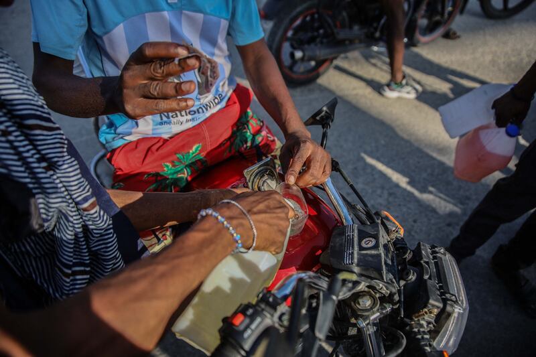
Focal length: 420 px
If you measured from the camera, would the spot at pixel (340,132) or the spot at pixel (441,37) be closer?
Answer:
the spot at pixel (340,132)
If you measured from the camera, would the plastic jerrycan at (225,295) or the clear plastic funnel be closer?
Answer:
the plastic jerrycan
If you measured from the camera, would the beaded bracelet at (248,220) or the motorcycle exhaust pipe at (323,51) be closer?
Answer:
the beaded bracelet
